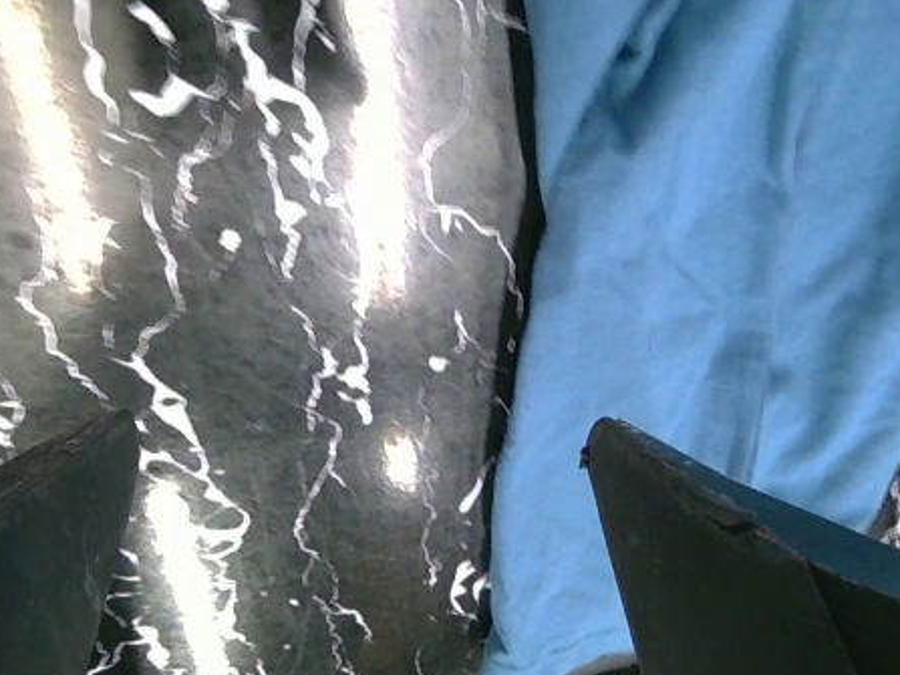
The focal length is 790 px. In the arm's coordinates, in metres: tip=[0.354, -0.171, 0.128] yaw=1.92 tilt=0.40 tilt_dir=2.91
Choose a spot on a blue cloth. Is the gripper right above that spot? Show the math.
Blue cloth: pixel (772, 17)
Going straight down, the gripper lands at: (287, 202)
Offset right in the picture: about 0.144 m
Offset up in the picture: about 0.055 m
Picture right, in the arm's axes = (cos(yaw), sin(yaw)) = (cos(1.92), sin(1.92)) = (-0.342, 0.940)
Picture up, in the arm's axes = (-sin(yaw), cos(yaw)) = (-0.940, -0.342)
Move = offset right * picture right + offset up * picture up = 0.144 * (-0.342, 0.940) + 0.055 * (-0.940, -0.342) = (-0.101, 0.117) m
Goal = tip + move = (0.354, -0.171) + (-0.101, 0.117) = (0.253, -0.054) m
Distance to move = sqrt((-0.101)^2 + 0.117^2) = 0.155 m
Lined up (within 0.02 m)? 0.155 >= 0.02, so no
